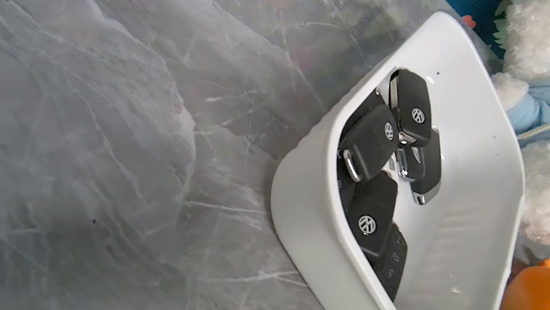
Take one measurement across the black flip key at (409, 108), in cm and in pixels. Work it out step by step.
True size ~ 6.4 cm
Edge pixels: (406, 69), (413, 143)
Apparent size = sqrt((413 - 406)**2 + (143 - 69)**2) = 74 px
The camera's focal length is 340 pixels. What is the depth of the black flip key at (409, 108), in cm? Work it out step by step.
Depth = focal length * true size / apparent size = 340 * 6.4 / 74 = 29.4 cm
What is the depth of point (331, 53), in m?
0.284
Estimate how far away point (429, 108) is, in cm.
28.5
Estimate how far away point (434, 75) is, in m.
0.295
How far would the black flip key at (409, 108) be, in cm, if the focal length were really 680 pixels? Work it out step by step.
Depth = focal length * true size / apparent size = 680 * 6.4 / 74 = 58.8 cm
